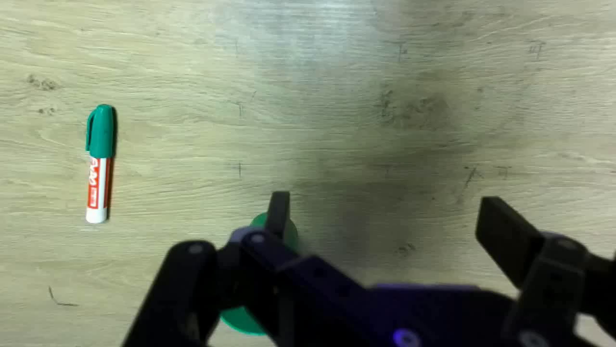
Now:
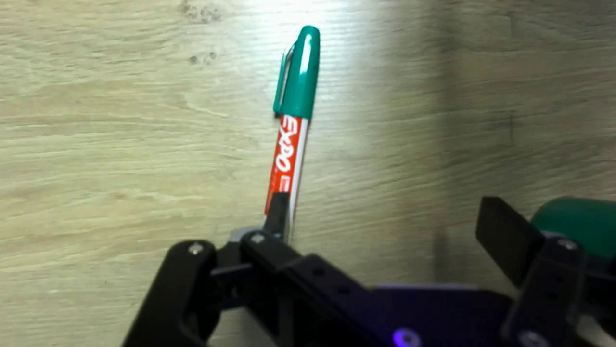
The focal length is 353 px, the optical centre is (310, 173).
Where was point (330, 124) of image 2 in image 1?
[127, 156]
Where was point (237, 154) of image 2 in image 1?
[74, 168]
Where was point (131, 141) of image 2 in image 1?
[11, 154]
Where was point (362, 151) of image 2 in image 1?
[148, 173]
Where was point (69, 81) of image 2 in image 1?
out of view
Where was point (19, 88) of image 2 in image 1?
out of view
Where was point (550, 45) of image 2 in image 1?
[262, 125]
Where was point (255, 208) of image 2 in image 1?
[86, 198]
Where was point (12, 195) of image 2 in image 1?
out of view
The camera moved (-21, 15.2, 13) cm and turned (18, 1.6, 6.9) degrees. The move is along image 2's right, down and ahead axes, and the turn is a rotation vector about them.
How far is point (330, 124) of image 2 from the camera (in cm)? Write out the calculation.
In image 1: (127, 156)
Lens distortion: small
With the camera's turn undone = (127, 156) rotated by (-18, -1.6, -6.9) degrees = (112, 294)
Shift in x = 112 − 330 = -218 px
Pixels from centre = 112 − 310 = -198 px
Depth = (focal length × move right − pixels from centre × move ahead) / shift = (353 × (-21) − (-198) × 13) / (-218) = (-7413 − (-2574)) / (-218) = -4839 / (-218) = 22.2 cm
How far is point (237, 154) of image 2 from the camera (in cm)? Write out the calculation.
In image 1: (74, 168)
Lens distortion: small
With the camera's turn undone = (74, 168) rotated by (-18, -1.6, -6.9) degrees = (53, 315)
Shift in x = 53 − 237 = -184 px
Pixels from centre = 53 − 310 = -257 px
Depth = (focal length × move right − pixels from centre × move ahead) / shift = (353 × (-21) − (-257) × 13) / (-184) = (-7413 − (-3341)) / (-184) = -4072 / (-184) = 22.1 cm
